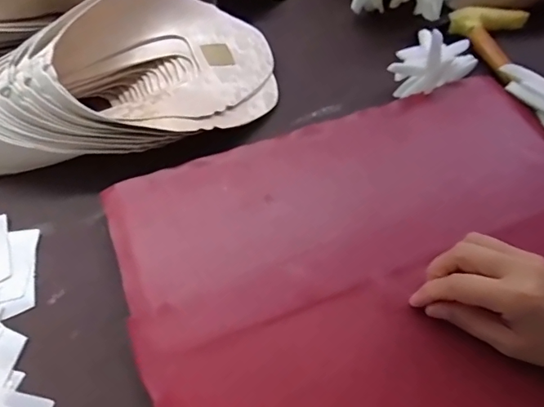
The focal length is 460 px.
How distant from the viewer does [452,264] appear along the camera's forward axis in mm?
329

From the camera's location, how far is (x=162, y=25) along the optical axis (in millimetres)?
493

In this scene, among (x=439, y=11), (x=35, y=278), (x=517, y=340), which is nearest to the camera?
(x=517, y=340)

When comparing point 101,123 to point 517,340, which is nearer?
point 517,340

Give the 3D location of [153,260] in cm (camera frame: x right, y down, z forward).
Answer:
(-9.7, 4.7, 37.5)

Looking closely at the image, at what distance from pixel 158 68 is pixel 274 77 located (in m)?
0.12

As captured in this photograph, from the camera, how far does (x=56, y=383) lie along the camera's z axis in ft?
1.11

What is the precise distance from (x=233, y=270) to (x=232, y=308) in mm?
34

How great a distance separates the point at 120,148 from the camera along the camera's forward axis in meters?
0.43

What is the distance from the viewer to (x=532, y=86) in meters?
0.47

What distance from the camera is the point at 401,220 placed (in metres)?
0.44

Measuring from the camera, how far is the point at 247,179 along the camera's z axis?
16.80 inches

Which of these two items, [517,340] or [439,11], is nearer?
[517,340]

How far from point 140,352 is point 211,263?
8.8 centimetres

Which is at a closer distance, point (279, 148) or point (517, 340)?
point (517, 340)

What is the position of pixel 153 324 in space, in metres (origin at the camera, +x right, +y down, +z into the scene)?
(-0.089, 0.090, 0.344)

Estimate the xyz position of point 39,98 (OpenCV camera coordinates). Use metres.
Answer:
(-0.201, -0.091, 0.402)

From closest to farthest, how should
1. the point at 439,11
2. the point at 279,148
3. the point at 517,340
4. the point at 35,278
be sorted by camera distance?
the point at 517,340
the point at 35,278
the point at 279,148
the point at 439,11

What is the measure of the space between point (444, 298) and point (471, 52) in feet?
1.11

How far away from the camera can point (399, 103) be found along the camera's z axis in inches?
18.60

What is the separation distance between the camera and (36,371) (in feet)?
1.13

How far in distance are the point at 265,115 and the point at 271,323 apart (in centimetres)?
24.0

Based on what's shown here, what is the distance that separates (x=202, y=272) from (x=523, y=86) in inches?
14.49
